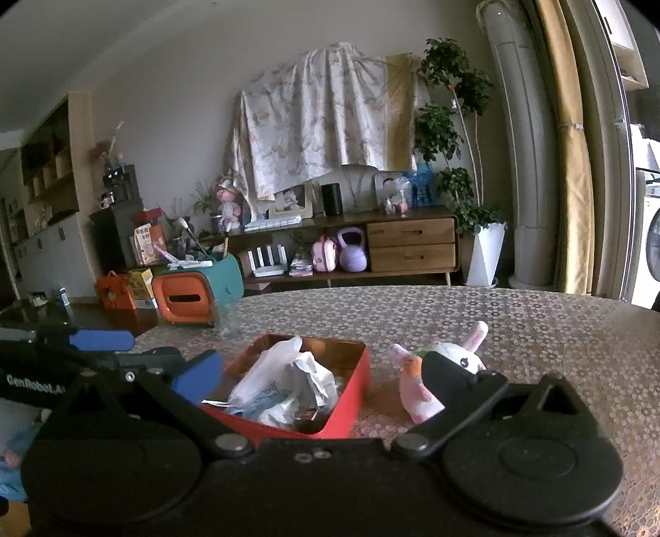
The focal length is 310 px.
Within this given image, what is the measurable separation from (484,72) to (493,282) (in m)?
1.282

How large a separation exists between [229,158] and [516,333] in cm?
213.6

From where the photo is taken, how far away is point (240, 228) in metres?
2.105

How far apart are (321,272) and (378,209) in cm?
55.9

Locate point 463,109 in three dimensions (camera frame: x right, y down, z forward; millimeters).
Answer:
(801, -993, 1445)

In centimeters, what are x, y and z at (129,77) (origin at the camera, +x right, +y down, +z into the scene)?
(-185.8, -194.5, 199.7)

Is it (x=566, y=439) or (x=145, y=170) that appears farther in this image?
(x=145, y=170)

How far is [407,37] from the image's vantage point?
1.453m

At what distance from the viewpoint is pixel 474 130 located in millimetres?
1493

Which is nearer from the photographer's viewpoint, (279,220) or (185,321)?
(185,321)

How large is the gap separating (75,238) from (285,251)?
7.956 ft

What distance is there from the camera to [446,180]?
1666 millimetres

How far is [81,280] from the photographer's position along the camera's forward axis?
8.636 ft

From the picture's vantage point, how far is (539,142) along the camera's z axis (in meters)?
1.209

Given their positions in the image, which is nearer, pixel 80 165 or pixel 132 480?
pixel 132 480

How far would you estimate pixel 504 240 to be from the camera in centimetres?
168.6

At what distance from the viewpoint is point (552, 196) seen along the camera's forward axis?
1.276 m

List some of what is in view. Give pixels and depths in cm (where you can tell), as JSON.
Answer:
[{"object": "red box", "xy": [350, 397], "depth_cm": 35.2}, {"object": "rabbit", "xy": [420, 393]}]
